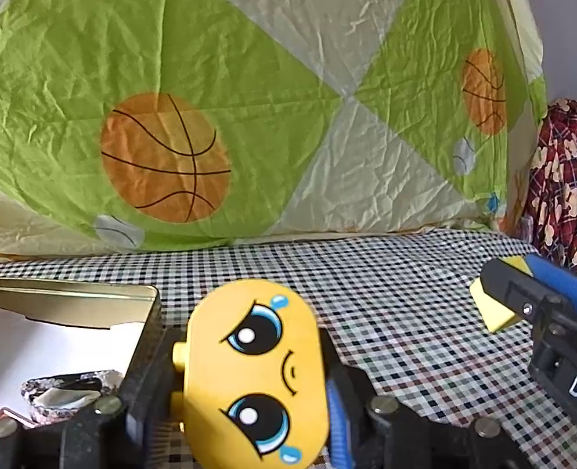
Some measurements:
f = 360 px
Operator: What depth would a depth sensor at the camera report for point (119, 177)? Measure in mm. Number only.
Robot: 369
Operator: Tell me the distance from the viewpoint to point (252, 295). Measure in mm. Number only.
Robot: 104
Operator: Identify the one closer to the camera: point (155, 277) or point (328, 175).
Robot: point (155, 277)
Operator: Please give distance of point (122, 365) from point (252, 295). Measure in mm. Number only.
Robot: 184
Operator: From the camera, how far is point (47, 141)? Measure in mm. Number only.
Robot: 323
